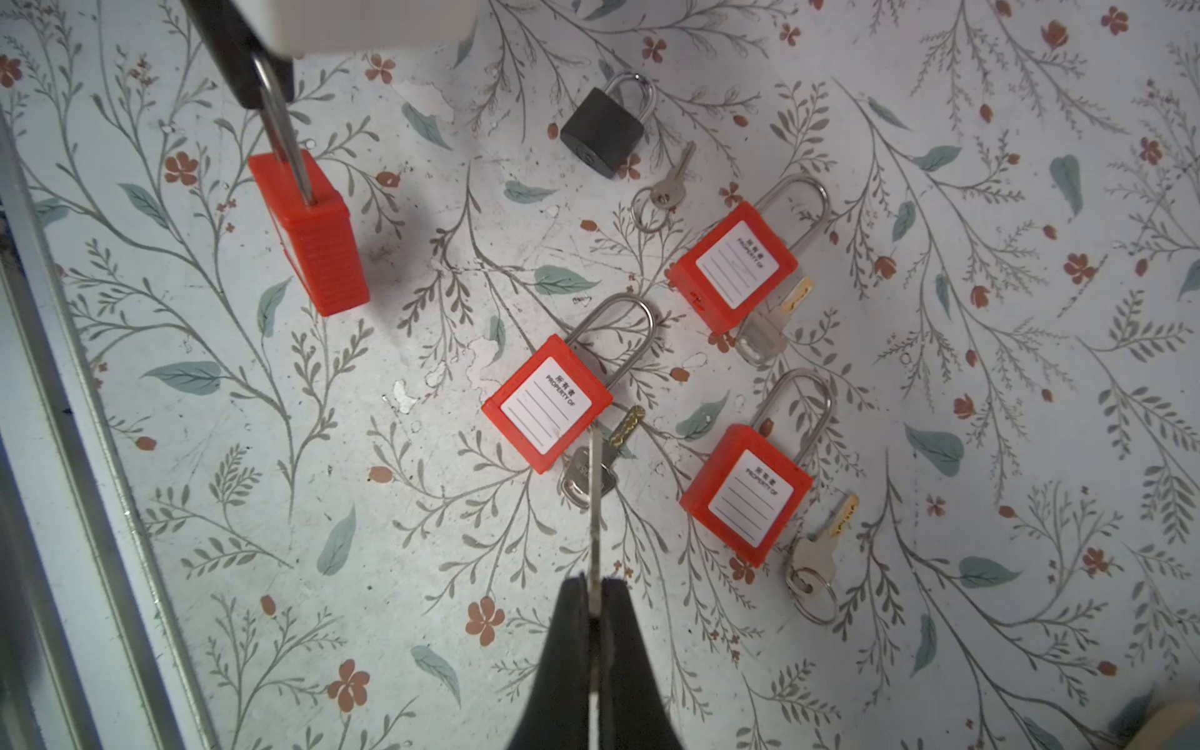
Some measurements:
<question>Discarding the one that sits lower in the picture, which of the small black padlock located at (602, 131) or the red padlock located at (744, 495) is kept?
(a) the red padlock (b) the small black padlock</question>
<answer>(b)</answer>
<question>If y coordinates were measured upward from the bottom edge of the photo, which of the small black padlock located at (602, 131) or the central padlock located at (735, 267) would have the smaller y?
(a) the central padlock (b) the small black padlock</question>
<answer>(a)</answer>
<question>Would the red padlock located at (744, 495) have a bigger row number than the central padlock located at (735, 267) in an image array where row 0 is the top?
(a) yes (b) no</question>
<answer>(a)</answer>
